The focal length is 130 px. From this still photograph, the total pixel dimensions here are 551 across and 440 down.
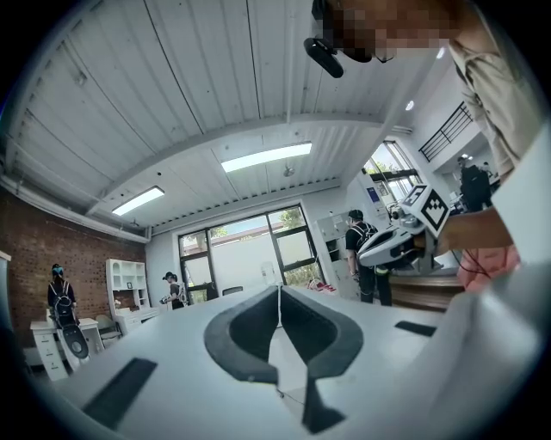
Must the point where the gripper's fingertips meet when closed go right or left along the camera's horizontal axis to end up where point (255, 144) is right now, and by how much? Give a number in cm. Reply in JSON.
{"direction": "left", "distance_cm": 33.8}

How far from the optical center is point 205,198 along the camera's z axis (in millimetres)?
2635

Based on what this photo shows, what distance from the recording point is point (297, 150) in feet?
5.266

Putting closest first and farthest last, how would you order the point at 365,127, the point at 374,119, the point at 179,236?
the point at 374,119 → the point at 365,127 → the point at 179,236

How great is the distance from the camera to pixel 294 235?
336.0cm

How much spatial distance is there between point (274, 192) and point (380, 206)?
3163mm

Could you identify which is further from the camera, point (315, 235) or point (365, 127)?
point (315, 235)

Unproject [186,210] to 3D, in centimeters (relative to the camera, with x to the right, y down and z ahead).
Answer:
(-227.9, -27.9, 285.5)

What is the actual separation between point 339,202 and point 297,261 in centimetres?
194.7

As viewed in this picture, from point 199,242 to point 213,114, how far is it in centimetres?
320.6

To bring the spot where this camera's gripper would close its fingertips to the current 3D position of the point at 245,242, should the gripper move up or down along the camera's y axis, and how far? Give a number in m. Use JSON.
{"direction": "down", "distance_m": 0.492}

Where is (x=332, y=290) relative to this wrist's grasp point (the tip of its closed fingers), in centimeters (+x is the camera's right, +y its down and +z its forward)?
(108.1, 130.7, 215.1)

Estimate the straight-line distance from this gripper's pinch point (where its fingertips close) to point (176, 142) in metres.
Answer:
2.083

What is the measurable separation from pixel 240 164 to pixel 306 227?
2.344 meters

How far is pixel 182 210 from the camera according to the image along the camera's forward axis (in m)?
2.773

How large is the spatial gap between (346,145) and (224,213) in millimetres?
3147

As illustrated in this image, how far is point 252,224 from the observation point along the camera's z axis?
11.314 ft

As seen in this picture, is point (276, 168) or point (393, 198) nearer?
point (276, 168)

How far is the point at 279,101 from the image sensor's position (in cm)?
121.7

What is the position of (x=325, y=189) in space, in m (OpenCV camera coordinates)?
(1.343, -0.905, 3.404)

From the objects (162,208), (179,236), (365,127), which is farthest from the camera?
(179,236)

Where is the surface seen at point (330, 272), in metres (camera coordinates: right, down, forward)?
(1.120, 1.083, 2.534)

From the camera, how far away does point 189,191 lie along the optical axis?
88.16 inches

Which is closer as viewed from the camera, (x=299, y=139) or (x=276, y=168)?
(x=299, y=139)

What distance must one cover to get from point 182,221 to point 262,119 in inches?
123.28

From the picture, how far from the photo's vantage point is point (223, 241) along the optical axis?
3325 millimetres

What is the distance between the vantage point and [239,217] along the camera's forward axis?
11.156ft
